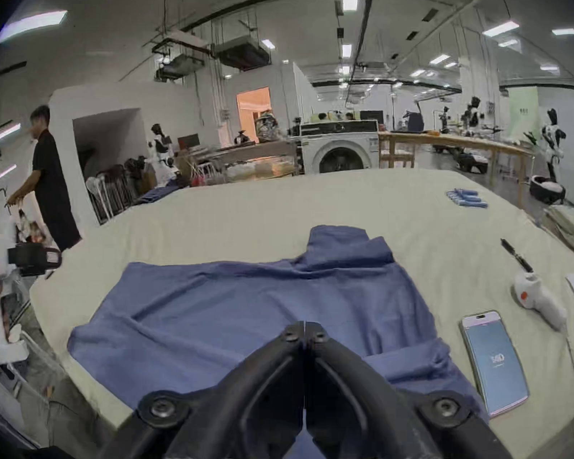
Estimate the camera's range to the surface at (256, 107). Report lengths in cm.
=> Somewhere near 594.8 centimeters.
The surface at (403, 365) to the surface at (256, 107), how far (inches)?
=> 284.1 inches or so.
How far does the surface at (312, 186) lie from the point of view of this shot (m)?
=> The depth is 0.861 meters.
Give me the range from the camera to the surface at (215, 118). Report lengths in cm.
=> Its depth is about 550.1 centimeters.
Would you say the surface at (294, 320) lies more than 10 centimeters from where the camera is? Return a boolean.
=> True
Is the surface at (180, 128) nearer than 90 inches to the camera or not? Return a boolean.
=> False
